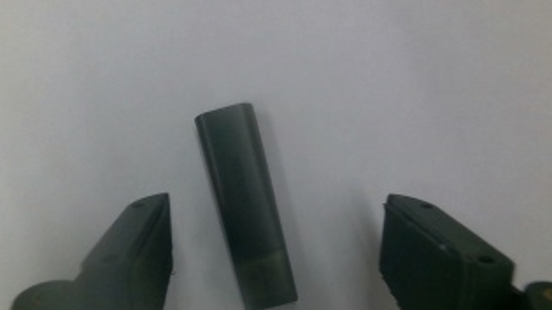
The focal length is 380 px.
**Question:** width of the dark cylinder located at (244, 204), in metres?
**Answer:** 0.017 m

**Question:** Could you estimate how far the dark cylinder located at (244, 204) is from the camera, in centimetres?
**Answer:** 11.5 cm

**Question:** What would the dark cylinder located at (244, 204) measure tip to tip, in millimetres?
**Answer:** 62 mm

